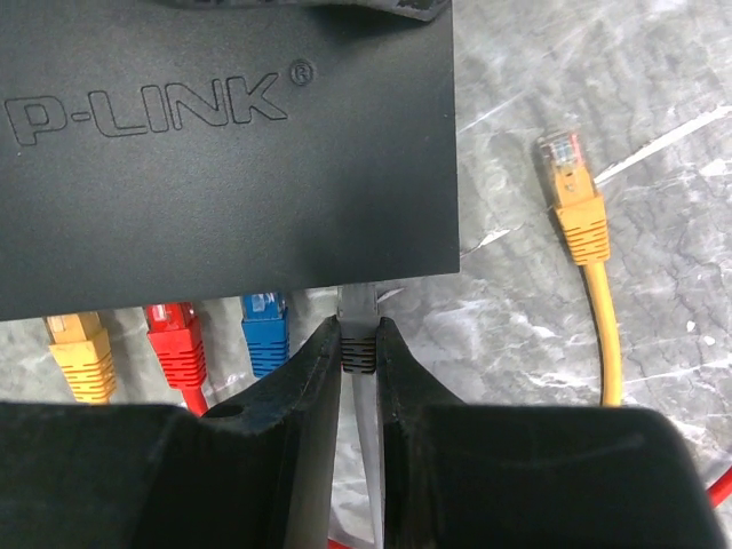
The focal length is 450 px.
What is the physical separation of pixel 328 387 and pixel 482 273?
0.235 feet

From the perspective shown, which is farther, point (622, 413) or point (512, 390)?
point (512, 390)

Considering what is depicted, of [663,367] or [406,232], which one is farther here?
[663,367]

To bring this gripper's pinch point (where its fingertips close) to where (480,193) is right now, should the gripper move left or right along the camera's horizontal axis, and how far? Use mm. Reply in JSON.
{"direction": "right", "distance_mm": 39}

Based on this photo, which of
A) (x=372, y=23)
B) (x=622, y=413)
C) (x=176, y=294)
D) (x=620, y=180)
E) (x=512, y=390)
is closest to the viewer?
(x=622, y=413)

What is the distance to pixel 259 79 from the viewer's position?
103 mm

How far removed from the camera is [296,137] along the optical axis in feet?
0.355

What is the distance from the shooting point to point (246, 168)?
110 mm

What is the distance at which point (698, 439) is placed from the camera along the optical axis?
18.2cm

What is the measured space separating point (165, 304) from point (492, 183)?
4.13 inches

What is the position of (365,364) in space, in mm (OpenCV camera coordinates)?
(-3, 30, 146)

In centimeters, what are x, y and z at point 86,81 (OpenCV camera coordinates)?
(-6.6, -4.3, 10.1)

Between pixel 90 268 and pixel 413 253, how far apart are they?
0.085 meters

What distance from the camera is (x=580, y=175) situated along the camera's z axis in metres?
0.131

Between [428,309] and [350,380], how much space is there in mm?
38

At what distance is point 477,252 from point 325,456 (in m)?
0.082

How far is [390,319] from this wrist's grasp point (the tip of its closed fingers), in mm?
13

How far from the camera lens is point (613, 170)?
141mm

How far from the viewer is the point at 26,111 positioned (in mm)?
103

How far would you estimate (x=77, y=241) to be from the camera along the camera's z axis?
0.114 metres

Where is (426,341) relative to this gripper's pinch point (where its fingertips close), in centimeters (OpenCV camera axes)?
(2.3, 0.6, 1.0)

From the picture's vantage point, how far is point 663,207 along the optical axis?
14.6 cm

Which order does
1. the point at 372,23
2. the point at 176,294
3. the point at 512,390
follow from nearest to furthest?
the point at 372,23 < the point at 176,294 < the point at 512,390

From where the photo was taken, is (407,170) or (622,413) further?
(407,170)

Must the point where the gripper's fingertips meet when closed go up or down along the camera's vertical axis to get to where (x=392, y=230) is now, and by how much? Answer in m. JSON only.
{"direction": "up", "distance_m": 0.029}

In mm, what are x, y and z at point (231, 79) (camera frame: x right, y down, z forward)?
(-33, -44, 103)

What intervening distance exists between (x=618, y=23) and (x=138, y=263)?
0.485 feet
